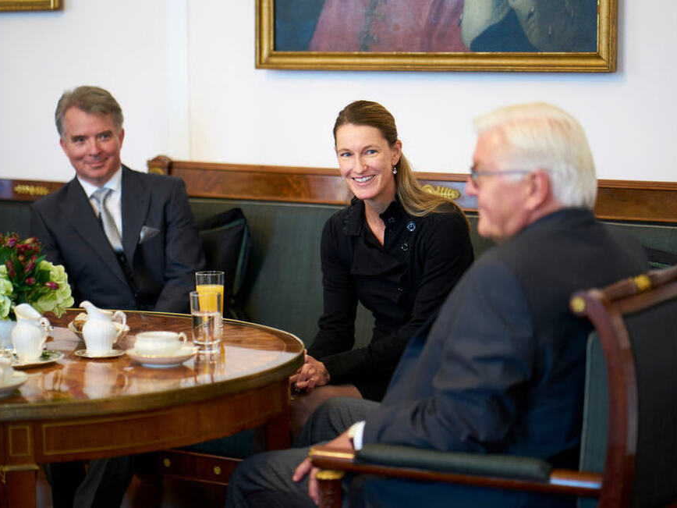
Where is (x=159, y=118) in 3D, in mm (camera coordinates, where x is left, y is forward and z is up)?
(889, 4613, 674)

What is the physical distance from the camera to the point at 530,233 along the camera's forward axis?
1.83 metres

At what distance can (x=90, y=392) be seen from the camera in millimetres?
2148

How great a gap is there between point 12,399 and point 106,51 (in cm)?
296

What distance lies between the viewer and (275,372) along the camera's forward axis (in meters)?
2.40

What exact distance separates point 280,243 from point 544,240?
240cm

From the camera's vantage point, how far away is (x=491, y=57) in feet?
13.0

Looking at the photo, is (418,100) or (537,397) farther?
(418,100)

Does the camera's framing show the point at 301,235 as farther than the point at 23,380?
Yes

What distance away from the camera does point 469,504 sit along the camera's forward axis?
6.04ft

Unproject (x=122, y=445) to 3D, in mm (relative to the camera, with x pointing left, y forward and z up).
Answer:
(500, 2144, -441)

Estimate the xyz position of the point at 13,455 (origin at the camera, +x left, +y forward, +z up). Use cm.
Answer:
(73, 208, -45)

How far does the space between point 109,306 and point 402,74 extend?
1634mm

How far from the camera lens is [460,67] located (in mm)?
4006

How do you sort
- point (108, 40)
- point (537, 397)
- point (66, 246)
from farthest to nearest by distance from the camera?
point (108, 40) → point (66, 246) → point (537, 397)

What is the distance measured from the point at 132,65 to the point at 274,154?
0.91 metres

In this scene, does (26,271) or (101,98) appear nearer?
(26,271)

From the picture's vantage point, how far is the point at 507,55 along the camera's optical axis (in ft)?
12.9

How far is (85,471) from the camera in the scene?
322 centimetres

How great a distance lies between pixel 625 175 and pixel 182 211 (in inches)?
72.3

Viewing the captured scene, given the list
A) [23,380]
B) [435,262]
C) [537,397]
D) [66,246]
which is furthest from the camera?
[66,246]

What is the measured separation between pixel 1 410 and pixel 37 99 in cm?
316

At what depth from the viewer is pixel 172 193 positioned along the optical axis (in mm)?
3860
